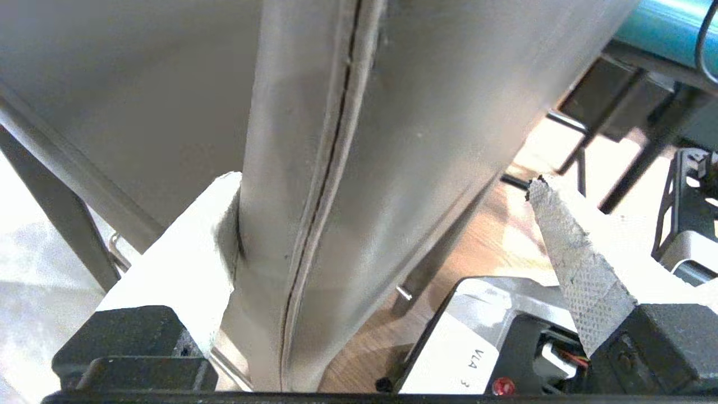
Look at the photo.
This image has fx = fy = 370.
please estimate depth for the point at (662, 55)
~56.2 centimetres
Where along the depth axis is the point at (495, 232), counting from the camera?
~97.1 centimetres
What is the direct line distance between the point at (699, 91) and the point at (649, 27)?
~16.8 centimetres
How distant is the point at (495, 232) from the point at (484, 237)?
~4.1 centimetres
